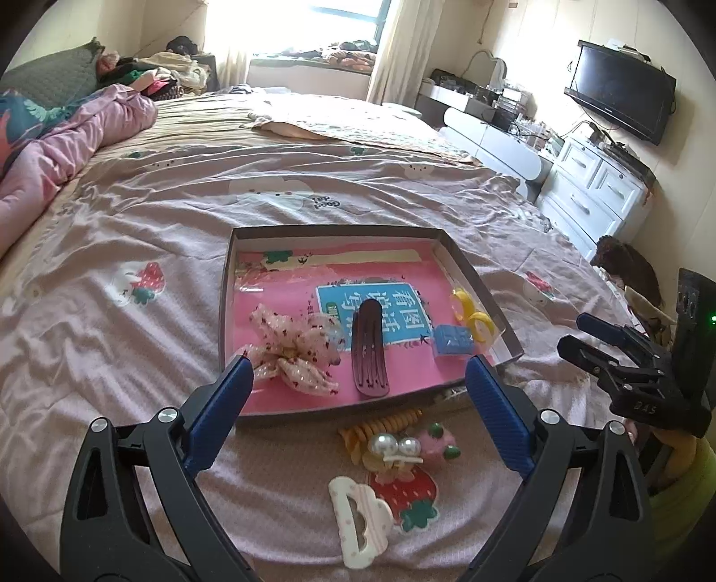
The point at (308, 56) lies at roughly 197 cm from the camera.
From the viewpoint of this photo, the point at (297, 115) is 89 cm away.
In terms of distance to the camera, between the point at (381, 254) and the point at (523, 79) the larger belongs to the point at (523, 79).
